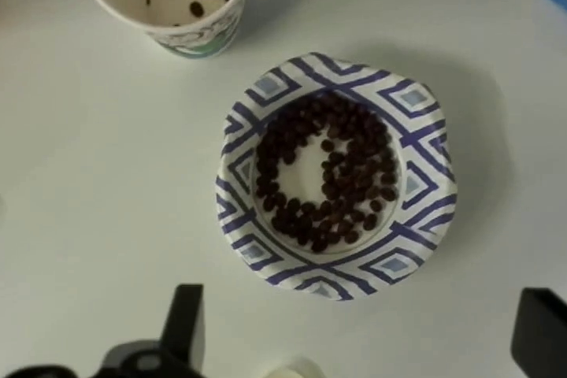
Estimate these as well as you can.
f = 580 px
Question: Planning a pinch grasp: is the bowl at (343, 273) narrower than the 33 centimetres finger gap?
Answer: yes

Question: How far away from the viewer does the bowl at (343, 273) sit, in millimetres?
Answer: 363 millimetres

